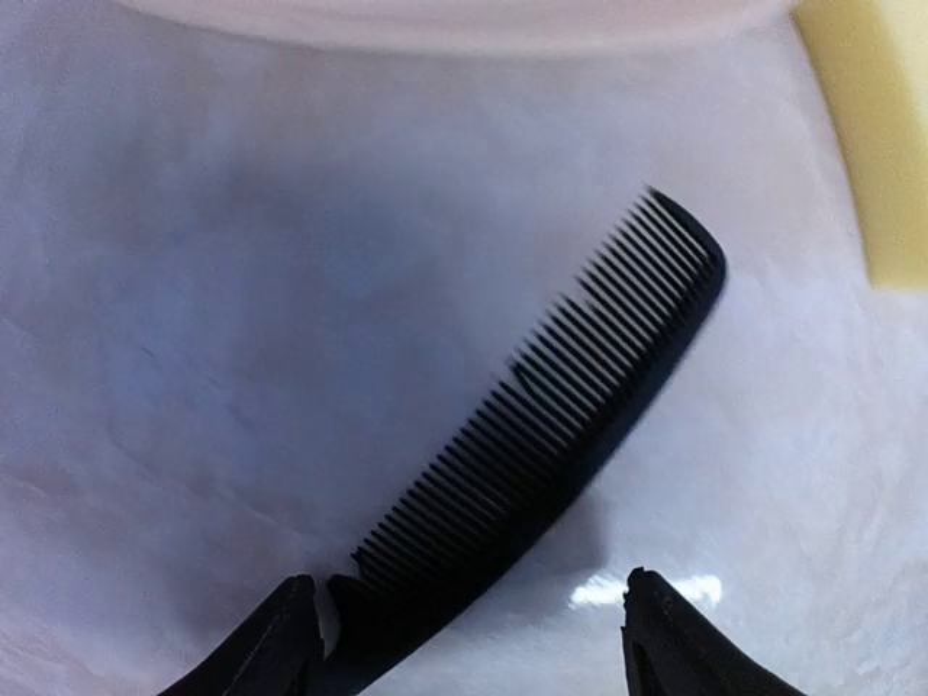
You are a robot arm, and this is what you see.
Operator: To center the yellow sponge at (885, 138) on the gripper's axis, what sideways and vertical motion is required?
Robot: 10.1 cm to the right and 9.5 cm up
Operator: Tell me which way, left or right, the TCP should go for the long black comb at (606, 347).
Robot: right
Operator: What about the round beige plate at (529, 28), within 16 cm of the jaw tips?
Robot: yep
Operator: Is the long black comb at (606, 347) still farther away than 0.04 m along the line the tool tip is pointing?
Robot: nope
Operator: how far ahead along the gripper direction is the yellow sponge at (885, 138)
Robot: 3.8 cm
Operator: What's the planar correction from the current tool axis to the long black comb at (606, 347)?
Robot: 2.7 cm to the right and 4.4 cm up
